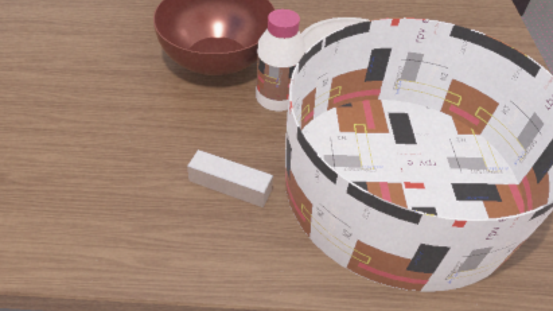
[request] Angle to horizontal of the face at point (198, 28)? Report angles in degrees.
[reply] approx. 40°
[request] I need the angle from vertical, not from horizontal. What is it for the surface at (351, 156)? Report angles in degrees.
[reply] approx. 90°
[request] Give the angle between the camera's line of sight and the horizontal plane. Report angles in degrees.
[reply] approx. 49°
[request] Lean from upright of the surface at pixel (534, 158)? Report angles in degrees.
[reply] approx. 2°
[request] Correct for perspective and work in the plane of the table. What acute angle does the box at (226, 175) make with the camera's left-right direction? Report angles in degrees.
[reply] approx. 21°
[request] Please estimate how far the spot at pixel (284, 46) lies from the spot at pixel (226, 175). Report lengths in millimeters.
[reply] approx. 137 mm
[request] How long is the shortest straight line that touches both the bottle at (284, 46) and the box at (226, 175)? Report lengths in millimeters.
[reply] approx. 99 mm
